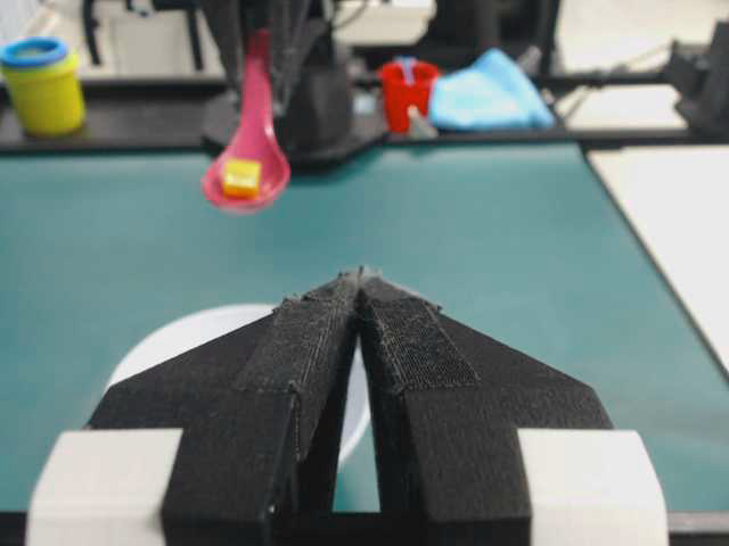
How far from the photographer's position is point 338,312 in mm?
92

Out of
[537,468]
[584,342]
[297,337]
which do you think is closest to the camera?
[537,468]

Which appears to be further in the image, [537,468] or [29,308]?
[29,308]

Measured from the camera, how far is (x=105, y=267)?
0.54 meters

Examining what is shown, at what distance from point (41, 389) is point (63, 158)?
12.75 inches

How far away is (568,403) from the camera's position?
6.1cm

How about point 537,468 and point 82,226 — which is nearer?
point 537,468

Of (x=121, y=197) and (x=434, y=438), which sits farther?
(x=121, y=197)

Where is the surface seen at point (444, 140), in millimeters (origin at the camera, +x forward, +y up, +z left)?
(703, 124, -90)

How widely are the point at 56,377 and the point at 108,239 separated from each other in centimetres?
15.8

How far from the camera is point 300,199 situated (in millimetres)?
621

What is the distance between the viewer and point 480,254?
1.810 feet

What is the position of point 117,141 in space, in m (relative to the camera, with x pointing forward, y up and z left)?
(0.696, 0.122, 0.225)

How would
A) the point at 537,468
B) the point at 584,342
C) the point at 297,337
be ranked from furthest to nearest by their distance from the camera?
the point at 584,342 → the point at 297,337 → the point at 537,468

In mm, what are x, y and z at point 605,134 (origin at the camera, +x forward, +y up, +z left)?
(735, 136, -258)

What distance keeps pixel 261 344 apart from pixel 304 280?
45.0cm

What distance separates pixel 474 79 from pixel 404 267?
1.110 feet

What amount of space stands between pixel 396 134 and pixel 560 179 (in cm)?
16.8

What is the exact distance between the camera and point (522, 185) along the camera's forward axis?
63.8cm

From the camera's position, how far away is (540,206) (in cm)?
61.0

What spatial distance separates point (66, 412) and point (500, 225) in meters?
0.35

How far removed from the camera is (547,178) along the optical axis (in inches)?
25.59

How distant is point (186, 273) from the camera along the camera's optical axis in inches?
20.92
